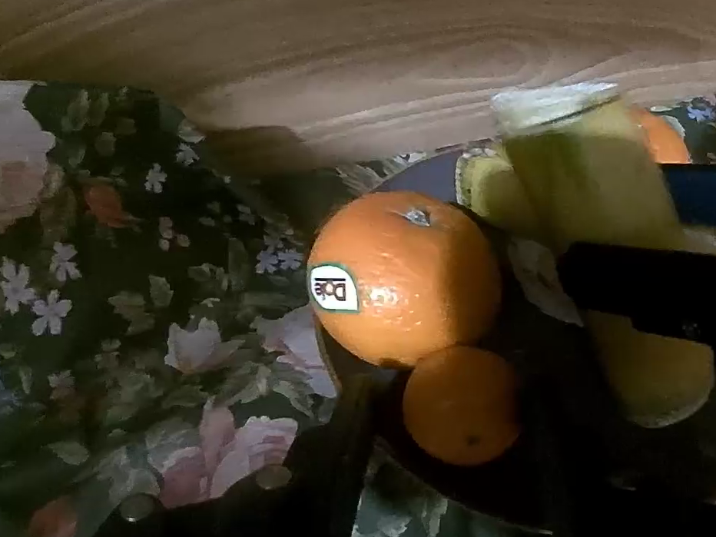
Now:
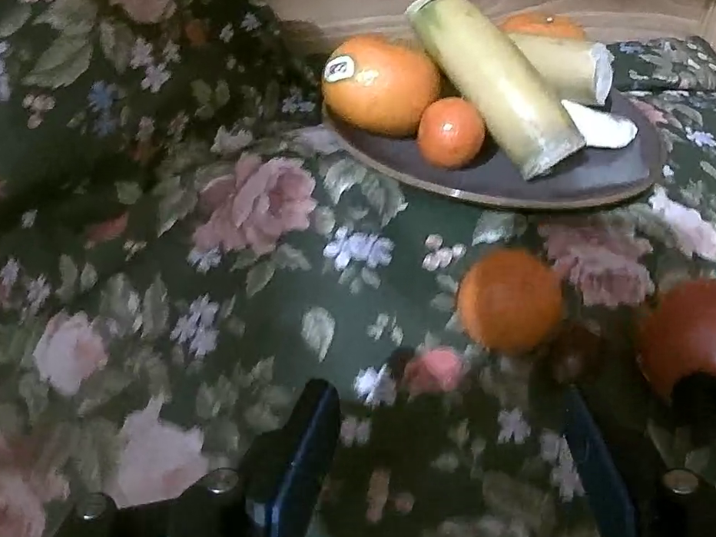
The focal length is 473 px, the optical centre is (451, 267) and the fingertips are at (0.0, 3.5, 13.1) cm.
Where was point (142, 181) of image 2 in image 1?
[82, 435]
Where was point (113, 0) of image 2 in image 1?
out of view
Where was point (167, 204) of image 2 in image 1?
[119, 492]
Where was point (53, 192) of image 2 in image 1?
out of view
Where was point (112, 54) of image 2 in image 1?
out of view
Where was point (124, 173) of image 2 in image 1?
[53, 436]
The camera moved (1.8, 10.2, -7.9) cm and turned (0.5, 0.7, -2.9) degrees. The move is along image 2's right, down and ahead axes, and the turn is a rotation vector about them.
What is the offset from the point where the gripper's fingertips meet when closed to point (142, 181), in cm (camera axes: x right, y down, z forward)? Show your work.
In image 1: (82, 435)
Lens distortion: too large to triangulate
Depth ≈ 20.2 cm
Right of the camera ≈ -15.9 cm
Down from the camera ≈ -4.4 cm
Offset = (right, down, depth) - fingertips = (-15.9, -4.4, 20.2) - (0.0, 3.5, 13.1) = (-15.9, -7.9, 7.1) cm
Would the fingertips close on that exact spot? no
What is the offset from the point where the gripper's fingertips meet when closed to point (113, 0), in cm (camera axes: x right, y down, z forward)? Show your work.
In image 1: out of view, so can't triangulate
Depth ≈ 15.1 cm
Right of the camera ≈ -15.8 cm
Down from the camera ≈ -12.5 cm
Offset = (right, down, depth) - fingertips = (-15.8, -12.5, 15.1) - (0.0, 3.5, 13.1) = (-15.8, -16.0, 2.0) cm
Would the fingertips close on that exact spot? no
